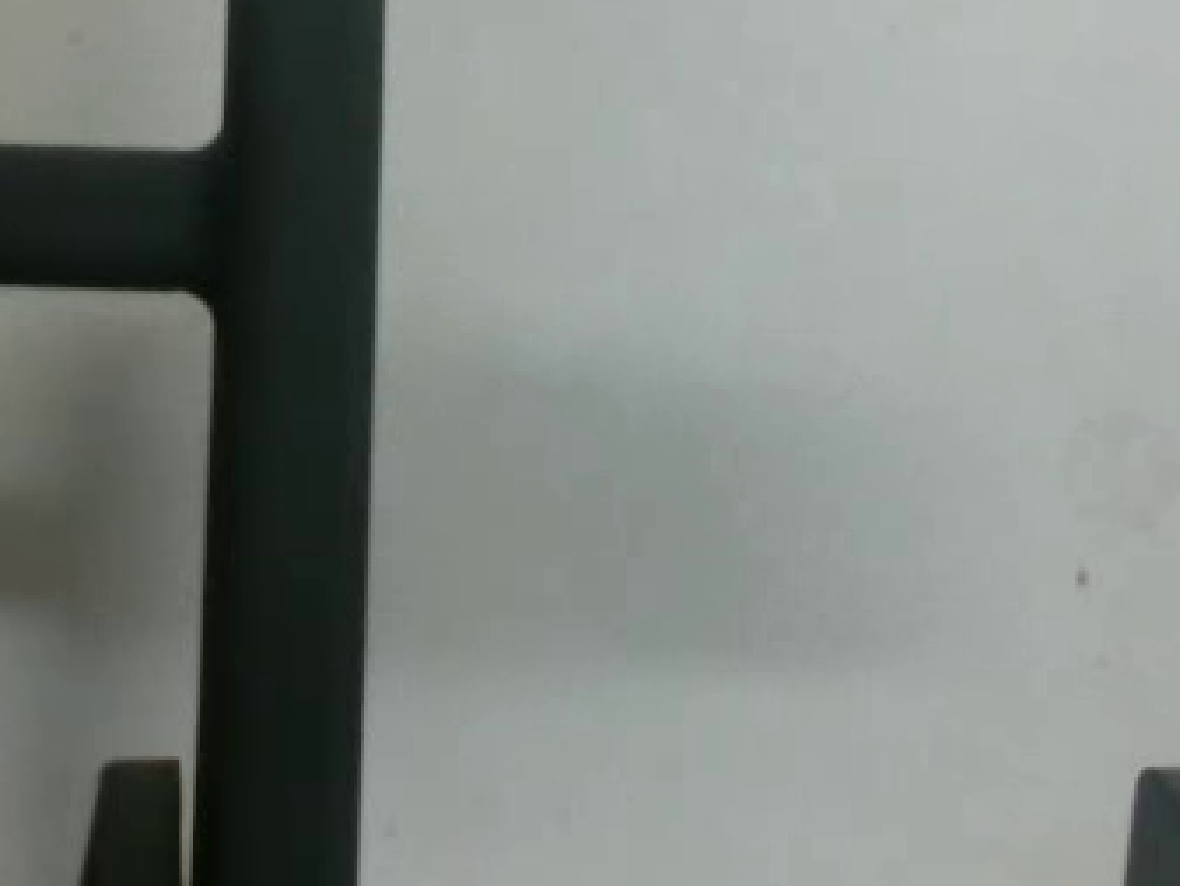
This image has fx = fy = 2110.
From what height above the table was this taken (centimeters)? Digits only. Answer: 26.2
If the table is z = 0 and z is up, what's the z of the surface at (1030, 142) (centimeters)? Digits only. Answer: 0.0
